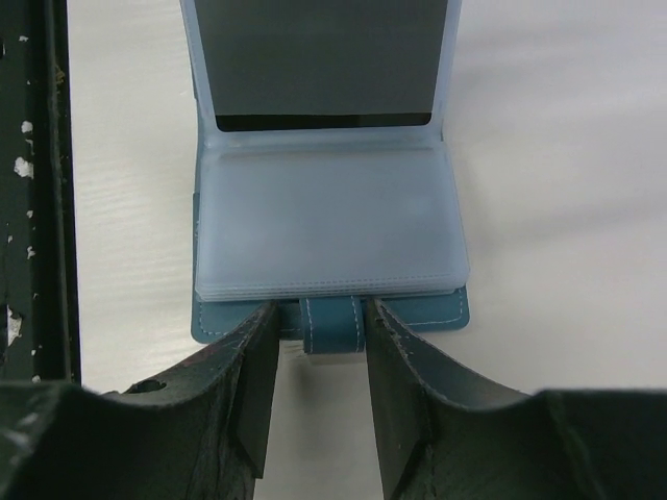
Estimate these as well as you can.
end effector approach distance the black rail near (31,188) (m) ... 0.04
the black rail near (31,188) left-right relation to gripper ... left
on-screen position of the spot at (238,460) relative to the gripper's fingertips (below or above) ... below
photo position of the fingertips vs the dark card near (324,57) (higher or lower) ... lower
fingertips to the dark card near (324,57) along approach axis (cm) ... 7
